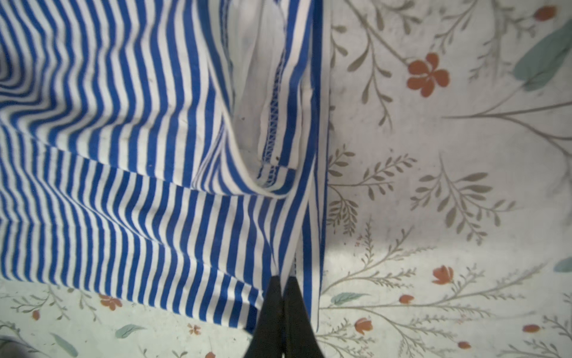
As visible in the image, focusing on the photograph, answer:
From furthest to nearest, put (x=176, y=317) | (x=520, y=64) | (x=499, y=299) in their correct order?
1. (x=176, y=317)
2. (x=499, y=299)
3. (x=520, y=64)

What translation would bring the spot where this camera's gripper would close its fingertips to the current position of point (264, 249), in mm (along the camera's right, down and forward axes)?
(-11, -7, 28)

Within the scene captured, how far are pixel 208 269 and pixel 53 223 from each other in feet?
0.37

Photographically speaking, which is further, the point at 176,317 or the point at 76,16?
the point at 176,317

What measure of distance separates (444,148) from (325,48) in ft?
0.25

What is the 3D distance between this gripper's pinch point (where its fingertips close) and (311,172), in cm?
5.5

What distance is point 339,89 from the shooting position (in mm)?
102

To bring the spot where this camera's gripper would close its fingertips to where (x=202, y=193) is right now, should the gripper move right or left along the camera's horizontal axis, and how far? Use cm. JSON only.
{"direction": "left", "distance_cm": 4.7}

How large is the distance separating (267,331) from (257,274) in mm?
66

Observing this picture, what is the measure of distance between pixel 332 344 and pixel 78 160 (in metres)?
0.20

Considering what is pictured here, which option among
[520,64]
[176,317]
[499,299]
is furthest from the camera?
[176,317]

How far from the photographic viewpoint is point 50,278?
5.91 inches

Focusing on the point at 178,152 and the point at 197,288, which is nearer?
the point at 178,152

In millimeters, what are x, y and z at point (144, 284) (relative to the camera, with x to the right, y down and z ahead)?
(-100, 73, 141)

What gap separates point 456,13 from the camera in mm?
90

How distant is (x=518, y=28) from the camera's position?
8.8 centimetres

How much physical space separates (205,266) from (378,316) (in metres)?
0.12

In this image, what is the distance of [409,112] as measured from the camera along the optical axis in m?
0.10

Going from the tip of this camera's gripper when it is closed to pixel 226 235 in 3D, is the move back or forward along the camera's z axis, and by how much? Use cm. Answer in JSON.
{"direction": "forward", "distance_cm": 2.9}

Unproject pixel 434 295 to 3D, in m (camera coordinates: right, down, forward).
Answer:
(0.090, 0.068, 0.120)

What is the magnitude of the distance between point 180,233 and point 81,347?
155 mm

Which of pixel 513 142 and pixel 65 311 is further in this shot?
pixel 65 311

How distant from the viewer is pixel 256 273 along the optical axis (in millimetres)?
126

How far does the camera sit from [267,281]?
0.12 meters

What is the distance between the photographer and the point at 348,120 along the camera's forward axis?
0.10 m

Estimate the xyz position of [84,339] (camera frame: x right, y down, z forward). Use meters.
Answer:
(-0.167, 0.129, 0.166)

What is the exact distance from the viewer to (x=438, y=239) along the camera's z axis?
0.368ft
